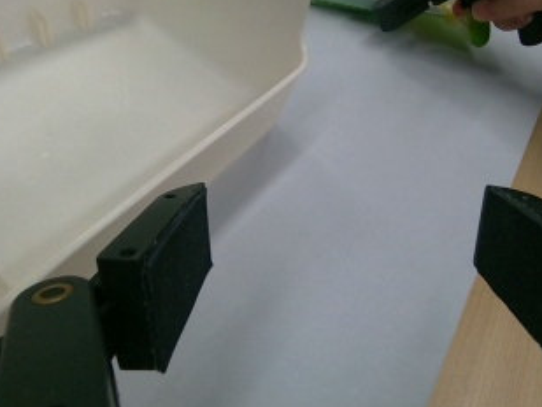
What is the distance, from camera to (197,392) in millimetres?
148

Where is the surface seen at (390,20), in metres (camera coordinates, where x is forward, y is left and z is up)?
(0.301, -0.098, 0.150)

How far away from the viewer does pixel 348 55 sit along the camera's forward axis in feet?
0.959

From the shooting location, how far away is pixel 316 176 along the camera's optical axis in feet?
0.718

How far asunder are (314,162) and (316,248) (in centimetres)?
5.6

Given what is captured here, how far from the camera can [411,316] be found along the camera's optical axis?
18.4cm

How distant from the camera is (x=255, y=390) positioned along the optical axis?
0.153 meters

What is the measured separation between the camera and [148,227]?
0.261 ft

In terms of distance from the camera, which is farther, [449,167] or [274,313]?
[449,167]

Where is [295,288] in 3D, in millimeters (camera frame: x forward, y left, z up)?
(179, -12, -40)

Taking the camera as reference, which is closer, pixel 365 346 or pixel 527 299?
pixel 527 299

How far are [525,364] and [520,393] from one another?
0.018 m

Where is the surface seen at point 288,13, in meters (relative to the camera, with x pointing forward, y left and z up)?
(0.190, -0.009, 0.095)

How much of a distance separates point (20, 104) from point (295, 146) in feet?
0.468

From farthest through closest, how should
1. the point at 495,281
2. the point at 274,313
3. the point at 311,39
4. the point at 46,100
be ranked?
1. the point at 311,39
2. the point at 46,100
3. the point at 274,313
4. the point at 495,281

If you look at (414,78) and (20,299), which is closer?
(20,299)

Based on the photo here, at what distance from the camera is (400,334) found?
0.583ft

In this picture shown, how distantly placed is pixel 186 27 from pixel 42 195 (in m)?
0.130

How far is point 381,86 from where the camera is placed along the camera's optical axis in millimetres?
280

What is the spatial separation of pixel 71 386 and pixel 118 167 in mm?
156

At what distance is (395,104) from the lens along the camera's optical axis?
27.3 centimetres

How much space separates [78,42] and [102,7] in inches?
1.14

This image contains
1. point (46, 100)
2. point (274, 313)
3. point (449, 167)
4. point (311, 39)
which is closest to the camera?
point (274, 313)
